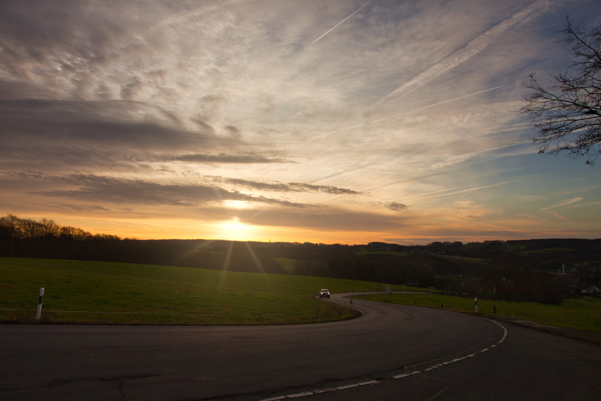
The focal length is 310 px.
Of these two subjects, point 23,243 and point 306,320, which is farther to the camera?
point 23,243

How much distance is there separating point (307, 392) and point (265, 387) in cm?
84

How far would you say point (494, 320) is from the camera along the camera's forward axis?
23.5 m

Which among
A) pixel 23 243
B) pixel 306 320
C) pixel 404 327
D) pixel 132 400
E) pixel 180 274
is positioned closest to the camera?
pixel 132 400

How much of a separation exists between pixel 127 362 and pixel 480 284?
82303 millimetres

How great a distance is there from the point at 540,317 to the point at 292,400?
32233mm

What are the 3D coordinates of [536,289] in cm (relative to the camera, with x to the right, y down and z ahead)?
(4820, 1824, 6406)

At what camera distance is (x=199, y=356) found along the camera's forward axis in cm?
826

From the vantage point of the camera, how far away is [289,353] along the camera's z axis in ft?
30.8

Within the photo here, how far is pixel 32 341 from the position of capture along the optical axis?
8492 millimetres

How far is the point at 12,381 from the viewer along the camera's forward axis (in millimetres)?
5516

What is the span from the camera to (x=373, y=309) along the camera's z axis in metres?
38.4

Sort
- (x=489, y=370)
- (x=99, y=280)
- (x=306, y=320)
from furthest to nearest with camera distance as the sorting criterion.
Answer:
1. (x=99, y=280)
2. (x=306, y=320)
3. (x=489, y=370)

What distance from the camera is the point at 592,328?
21781 mm

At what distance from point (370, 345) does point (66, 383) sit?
30.1ft

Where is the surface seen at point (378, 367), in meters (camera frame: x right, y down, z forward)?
(2.04, 4.36, 8.18)

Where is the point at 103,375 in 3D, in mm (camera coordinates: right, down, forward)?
(-3930, 3486, 6258)

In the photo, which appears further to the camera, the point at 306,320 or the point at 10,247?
the point at 10,247

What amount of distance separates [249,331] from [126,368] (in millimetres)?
7944

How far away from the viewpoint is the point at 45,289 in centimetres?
2402

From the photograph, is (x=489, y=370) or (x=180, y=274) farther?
(x=180, y=274)

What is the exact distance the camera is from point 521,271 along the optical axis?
67062mm

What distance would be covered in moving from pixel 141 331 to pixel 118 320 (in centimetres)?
478
